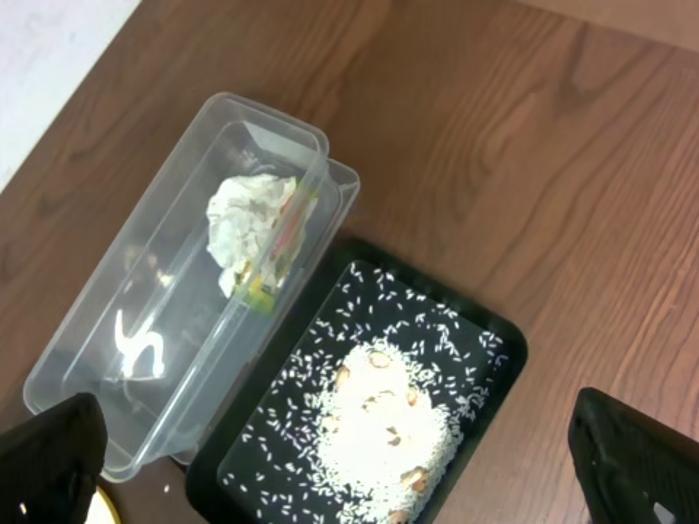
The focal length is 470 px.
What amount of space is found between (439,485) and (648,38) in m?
0.45

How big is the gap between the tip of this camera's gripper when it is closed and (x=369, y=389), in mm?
335

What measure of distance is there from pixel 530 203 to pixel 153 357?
39.5 centimetres

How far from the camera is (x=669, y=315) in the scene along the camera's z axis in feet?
1.28

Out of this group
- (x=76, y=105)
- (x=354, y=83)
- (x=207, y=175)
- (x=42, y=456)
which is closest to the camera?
(x=42, y=456)

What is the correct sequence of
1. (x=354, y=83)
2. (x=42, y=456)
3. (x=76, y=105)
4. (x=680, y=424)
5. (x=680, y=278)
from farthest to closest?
(x=76, y=105)
(x=354, y=83)
(x=680, y=278)
(x=680, y=424)
(x=42, y=456)

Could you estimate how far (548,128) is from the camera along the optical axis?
1.490ft

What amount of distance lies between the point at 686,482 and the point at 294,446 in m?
0.39

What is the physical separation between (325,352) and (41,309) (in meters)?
0.35

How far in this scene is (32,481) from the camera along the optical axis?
0.07m

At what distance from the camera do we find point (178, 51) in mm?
590

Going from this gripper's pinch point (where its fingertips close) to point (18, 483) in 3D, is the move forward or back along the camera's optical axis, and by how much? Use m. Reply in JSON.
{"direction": "back", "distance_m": 0.025}

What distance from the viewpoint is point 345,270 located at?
0.46m

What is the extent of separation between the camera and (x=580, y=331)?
39.9cm

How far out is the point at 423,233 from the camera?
17.80 inches

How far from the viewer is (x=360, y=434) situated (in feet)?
1.35

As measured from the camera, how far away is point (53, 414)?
0.262 ft

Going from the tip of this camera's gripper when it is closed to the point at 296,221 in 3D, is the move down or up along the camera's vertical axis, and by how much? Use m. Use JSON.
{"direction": "up", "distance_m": 0.071}

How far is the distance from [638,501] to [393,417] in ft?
1.12

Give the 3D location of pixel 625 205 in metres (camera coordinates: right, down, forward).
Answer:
(0.240, -0.049, 0.420)

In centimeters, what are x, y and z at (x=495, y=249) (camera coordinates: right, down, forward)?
(13.2, -1.1, 43.3)

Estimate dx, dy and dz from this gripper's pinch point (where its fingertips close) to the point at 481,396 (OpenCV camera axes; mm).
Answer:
(114, 78, 305)

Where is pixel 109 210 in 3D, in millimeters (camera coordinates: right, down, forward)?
(-284, -61, 544)

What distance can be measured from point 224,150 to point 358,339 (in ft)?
0.74

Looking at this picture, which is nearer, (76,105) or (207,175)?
(207,175)

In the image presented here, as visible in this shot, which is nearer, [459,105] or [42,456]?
[42,456]

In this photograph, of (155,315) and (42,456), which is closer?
(42,456)
